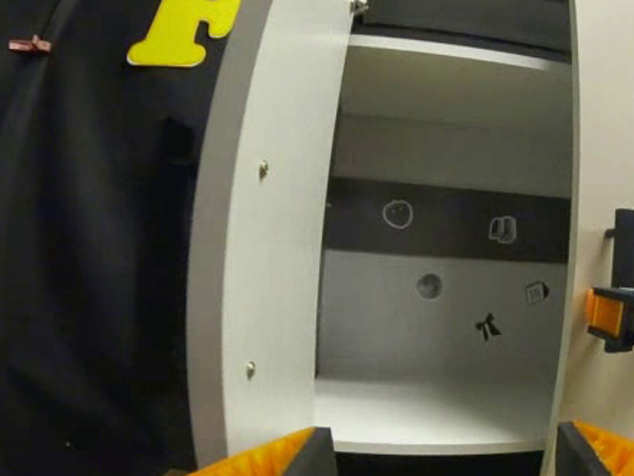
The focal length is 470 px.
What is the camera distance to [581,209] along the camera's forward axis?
0.38 metres

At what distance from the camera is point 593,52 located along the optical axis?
1.256ft

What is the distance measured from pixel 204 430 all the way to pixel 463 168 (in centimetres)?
63.5

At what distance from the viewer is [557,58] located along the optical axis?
2.121 feet

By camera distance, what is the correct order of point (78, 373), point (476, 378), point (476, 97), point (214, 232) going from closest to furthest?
point (214, 232), point (476, 97), point (476, 378), point (78, 373)

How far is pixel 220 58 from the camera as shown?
937mm

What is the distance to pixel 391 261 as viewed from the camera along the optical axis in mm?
696

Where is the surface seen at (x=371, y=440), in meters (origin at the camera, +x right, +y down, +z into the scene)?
(0.043, 0.233, 0.424)

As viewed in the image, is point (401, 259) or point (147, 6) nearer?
point (401, 259)

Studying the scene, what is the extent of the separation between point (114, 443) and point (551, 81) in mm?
1106

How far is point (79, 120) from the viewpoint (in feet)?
2.94

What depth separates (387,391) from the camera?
1.971 ft

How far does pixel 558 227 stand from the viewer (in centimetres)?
66.4

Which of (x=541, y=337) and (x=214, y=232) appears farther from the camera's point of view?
(x=541, y=337)

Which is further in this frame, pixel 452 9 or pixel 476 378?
pixel 476 378

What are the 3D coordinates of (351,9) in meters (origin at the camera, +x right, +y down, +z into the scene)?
(0.021, -0.254, 0.404)

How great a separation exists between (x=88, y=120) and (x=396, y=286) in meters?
0.76

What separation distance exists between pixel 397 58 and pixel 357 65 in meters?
0.06

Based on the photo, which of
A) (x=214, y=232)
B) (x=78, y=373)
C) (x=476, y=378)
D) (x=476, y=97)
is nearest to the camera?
(x=214, y=232)

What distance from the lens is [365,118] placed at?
708 millimetres

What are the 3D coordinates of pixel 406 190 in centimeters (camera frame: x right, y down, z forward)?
(13.6, -8.3, 69.4)

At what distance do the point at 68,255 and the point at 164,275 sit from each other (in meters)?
0.23

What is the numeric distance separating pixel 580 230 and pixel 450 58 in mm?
252
